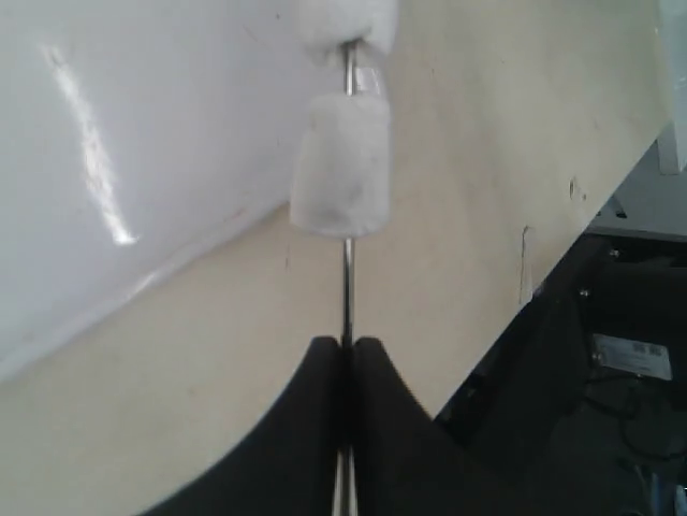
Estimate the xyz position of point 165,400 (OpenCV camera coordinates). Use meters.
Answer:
(-0.076, 0.072, 0.231)

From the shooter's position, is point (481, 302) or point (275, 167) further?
point (481, 302)

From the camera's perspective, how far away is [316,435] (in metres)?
0.08

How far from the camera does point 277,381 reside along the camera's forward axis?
0.27m

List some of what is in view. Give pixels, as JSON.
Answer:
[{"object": "skewer", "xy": [348, 301]}]

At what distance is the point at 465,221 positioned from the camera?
1.282 feet

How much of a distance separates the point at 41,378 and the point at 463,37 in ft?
1.12

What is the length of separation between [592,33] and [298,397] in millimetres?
576

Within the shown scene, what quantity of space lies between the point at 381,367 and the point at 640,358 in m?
0.45

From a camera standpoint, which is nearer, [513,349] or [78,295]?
[78,295]

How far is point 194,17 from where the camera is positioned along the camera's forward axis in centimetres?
24.1

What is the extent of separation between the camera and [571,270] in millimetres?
479

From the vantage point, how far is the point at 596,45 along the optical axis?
55.2cm

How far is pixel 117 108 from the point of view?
8.48 inches

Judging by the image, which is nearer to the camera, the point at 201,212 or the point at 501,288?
the point at 201,212

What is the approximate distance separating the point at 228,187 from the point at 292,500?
0.20m

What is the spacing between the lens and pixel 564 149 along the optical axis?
50.3 cm

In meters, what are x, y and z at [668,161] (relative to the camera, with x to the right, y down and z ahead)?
(0.466, -0.103, 0.762)
